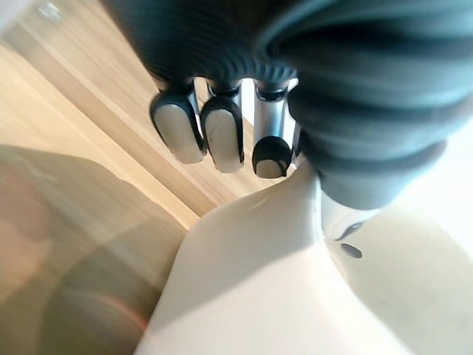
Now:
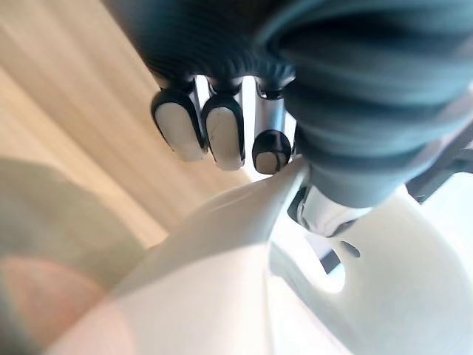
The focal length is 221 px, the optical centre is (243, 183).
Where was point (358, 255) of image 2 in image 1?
on the gripper
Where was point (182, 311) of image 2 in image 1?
out of view
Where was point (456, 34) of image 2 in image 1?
on the gripper
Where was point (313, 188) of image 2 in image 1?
moved
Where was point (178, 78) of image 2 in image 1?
on the gripper
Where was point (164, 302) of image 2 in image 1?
out of view
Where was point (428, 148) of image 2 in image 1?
on the gripper
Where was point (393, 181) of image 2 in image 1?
on the gripper
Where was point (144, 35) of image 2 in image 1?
on the gripper
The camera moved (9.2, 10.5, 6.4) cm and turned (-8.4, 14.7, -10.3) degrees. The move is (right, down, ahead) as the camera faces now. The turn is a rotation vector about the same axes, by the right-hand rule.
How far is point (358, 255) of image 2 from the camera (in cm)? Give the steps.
In image 1: it moves with the camera, so can't triangulate
Depth ~ 7.4 cm
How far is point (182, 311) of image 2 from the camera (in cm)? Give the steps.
In image 1: out of view, so can't triangulate
Depth ~ 6.8 cm
